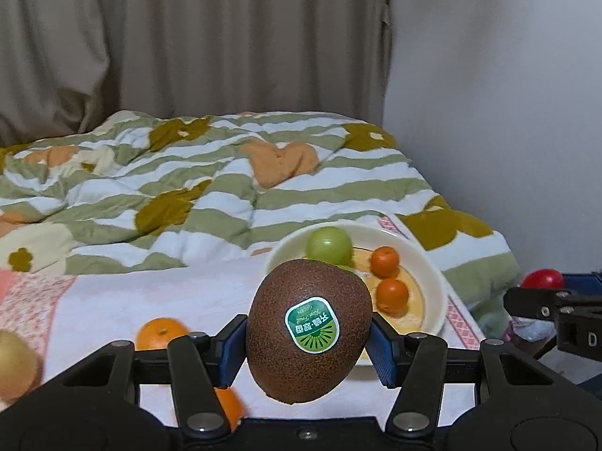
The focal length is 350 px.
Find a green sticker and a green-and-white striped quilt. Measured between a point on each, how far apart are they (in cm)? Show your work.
Green sticker: at (312, 322), depth ≈ 12.5 cm
Green-and-white striped quilt: at (143, 191), depth ≈ 85.1 cm
Gap in the image plane ≈ 47.0 cm
Depth gap = 85.1 - 12.5 = 72.6 cm
Distance = √(gap in the image plane² + depth gap²) = √(47.0² + 72.6²) = 86.5 cm
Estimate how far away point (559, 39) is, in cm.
54.1
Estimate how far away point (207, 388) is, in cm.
7.5
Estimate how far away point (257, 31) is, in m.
1.195
